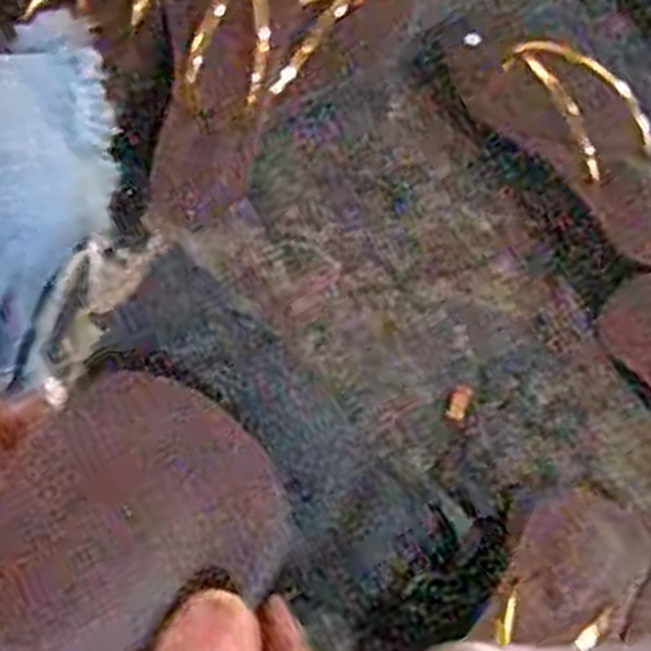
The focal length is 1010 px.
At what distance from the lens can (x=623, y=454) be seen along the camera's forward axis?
0.713 meters

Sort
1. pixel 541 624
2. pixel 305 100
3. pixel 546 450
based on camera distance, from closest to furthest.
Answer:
1. pixel 541 624
2. pixel 546 450
3. pixel 305 100

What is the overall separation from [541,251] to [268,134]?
0.221 m

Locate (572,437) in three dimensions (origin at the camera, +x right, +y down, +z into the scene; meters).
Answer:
(0.166, 0.076, 0.719)

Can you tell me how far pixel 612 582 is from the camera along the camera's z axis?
64.4 centimetres

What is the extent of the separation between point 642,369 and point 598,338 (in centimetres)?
3.6

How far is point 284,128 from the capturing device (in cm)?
77.8

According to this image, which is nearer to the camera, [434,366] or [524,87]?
[434,366]

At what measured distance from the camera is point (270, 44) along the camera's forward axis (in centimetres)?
78.1

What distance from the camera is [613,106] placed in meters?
0.839

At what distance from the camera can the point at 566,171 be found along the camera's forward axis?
31.78 inches

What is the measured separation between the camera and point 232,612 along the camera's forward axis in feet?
0.812

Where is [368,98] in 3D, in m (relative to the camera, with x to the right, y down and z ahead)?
(0.032, -0.178, 0.802)

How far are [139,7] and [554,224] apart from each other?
0.362 m

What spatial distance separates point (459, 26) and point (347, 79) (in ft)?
0.359

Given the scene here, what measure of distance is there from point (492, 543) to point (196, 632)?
1.477ft

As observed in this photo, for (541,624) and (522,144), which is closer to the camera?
(541,624)

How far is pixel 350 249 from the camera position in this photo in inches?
30.13

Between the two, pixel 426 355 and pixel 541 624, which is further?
pixel 426 355

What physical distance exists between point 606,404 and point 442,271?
0.147 meters

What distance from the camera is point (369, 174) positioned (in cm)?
78.7

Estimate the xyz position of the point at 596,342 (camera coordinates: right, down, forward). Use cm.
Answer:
(19.1, 1.2, 75.6)

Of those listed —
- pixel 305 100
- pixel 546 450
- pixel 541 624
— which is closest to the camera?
pixel 541 624
